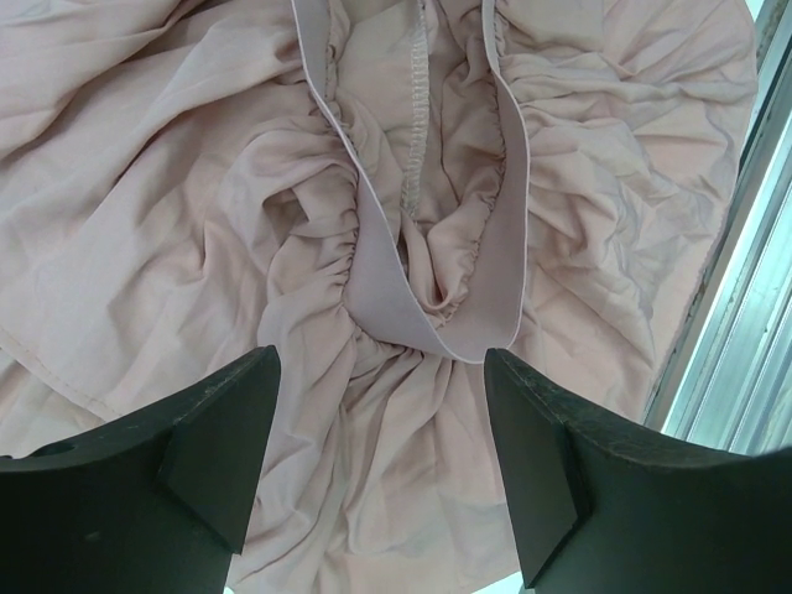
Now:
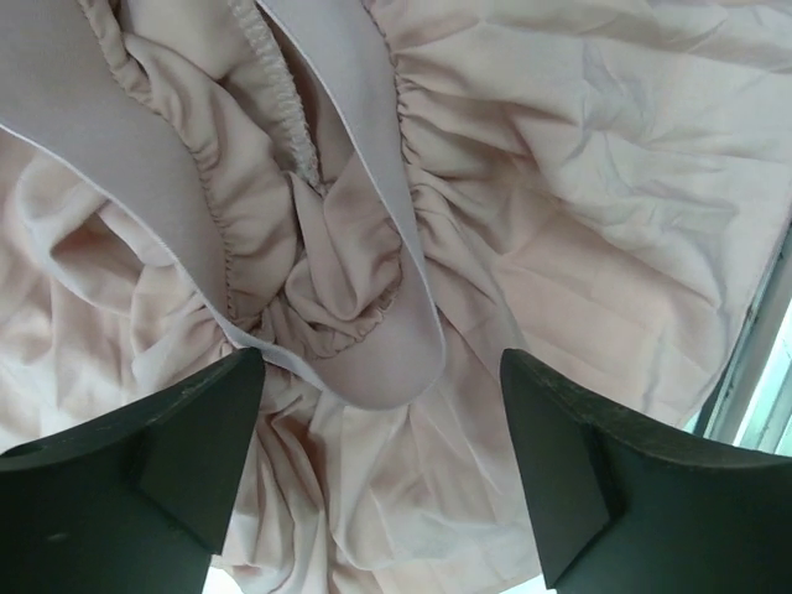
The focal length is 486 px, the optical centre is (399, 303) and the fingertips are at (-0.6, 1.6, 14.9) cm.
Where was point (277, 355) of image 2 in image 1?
[376, 325]
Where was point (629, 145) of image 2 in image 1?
[625, 249]
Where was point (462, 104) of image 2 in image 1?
[545, 198]
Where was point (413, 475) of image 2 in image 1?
[430, 461]
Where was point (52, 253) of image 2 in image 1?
[263, 203]
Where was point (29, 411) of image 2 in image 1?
[142, 331]
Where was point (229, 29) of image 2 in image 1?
[405, 104]
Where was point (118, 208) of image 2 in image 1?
[312, 186]
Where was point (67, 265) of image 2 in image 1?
[261, 216]
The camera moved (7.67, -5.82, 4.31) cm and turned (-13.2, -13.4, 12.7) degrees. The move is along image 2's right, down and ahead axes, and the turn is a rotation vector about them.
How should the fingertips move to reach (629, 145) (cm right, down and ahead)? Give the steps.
Match in image 1: (625, 249)
Lens distortion: small
Corrected for the turn = (625, 249) rotated by (13.2, 13.4, -12.7) degrees = (770, 36)
Parallax in x = 770 - 629 = 141 px
Pixels from centre = 770 - 399 = 371 px
Depth = (focal length × move right - pixels from centre × move ahead) / parallax = (486 × 7.67 - 371 × 4.31) / 141 = (3727.62 - 1599.01) / 141 = 2128.61 / 141 = 15.1 cm
Right of the camera = (x - centre x) × depth / focal length = (629 - 399) × 15.1 / 486 = 7.1 cm
Down from the camera = (y - centre y) × depth / focal length = (145 - 303) × 15.1 / 486 = -4.9 cm
Offset = (right, down, depth) - fingertips = (7.1, -4.9, 15.1) - (-0.6, 1.6, 14.9) = (7.7, -6.5, 0.2) cm
Between the fingers? no
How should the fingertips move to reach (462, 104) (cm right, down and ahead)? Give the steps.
Match in image 1: (545, 198)
Lens distortion: small
Corrected for the turn = (545, 198) rotated by (13.2, 13.4, -12.7) degrees = (655, 2)
Parallax in x = 655 - 462 = 193 px
Pixels from centre = 655 - 399 = 256 px
Depth = (focal length × move right - pixels from centre × move ahead) / parallax = (486 × 7.67 - 256 × 4.31) / 193 = (3727.62 - 1103.36) / 193 = 2624.26 / 193 = 13.6 cm
Right of the camera = (x - centre x) × depth / focal length = (462 - 399) × 13.6 / 486 = 1.8 cm
Down from the camera = (y - centre y) × depth / focal length = (104 - 303) × 13.6 / 486 = -5.6 cm
Offset = (right, down, depth) - fingertips = (1.8, -5.6, 13.6) - (-0.6, 1.6, 14.9) = (2.4, -7.2, -1.3) cm
Between the fingers? no
